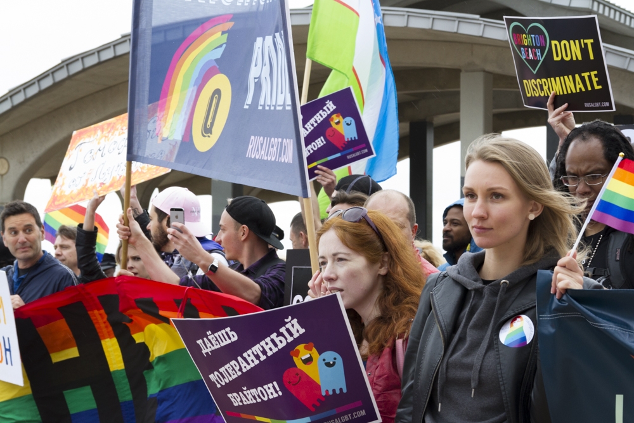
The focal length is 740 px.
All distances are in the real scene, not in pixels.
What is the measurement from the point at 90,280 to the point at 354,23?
114 inches

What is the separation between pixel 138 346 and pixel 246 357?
124 cm

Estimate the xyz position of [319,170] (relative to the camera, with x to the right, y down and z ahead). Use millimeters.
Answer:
(16, -292, 5219)

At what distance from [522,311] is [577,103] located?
2.33 metres

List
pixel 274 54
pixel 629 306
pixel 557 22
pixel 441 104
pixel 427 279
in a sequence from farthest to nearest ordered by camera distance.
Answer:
1. pixel 441 104
2. pixel 557 22
3. pixel 274 54
4. pixel 427 279
5. pixel 629 306

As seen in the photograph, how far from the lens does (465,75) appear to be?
14656 millimetres

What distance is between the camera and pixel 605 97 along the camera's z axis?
4125 mm

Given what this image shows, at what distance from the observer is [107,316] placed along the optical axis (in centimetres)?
379

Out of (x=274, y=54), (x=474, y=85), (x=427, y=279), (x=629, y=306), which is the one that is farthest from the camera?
(x=474, y=85)

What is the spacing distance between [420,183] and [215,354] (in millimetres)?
17315

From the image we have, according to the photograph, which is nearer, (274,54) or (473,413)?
(473,413)

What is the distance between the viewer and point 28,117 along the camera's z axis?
19.8 m

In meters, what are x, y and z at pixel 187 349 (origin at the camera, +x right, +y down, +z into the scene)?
(-0.52, 0.55, 2.95)

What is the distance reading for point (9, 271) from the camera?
5.81 meters

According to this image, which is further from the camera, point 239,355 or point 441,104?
point 441,104

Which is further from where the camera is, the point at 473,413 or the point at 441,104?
the point at 441,104

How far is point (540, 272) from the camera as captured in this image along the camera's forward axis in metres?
2.19

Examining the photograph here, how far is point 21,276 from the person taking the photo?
5.46 m

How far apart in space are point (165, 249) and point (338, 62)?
6.50ft

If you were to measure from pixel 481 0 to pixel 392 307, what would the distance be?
15284mm

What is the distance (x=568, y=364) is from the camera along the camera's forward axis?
2.10 m

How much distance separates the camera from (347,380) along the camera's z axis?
2.55 metres

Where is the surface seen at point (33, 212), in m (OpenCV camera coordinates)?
(-2.21, 0.00, 5.76)
